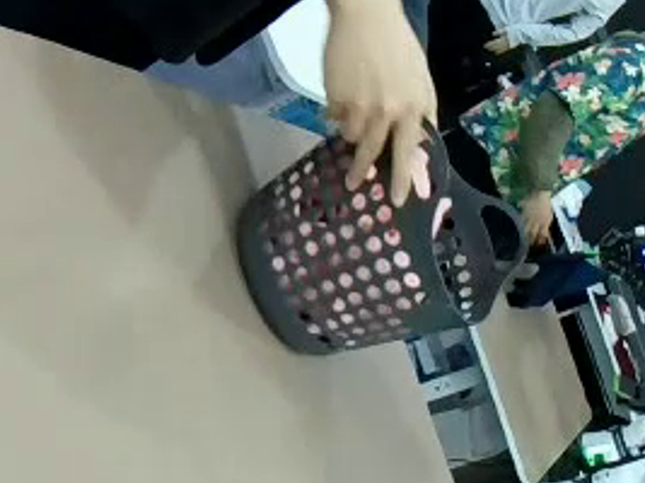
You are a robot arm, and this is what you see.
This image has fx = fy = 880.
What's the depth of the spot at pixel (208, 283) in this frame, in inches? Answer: around 33.0 in
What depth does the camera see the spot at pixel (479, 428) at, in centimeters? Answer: around 218.5 cm
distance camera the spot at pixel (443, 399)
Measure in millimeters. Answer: around 2238 mm
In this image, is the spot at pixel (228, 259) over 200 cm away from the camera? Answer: no
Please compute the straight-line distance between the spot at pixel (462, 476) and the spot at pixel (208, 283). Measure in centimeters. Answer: around 148.3 cm
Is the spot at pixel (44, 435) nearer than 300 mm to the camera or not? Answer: no
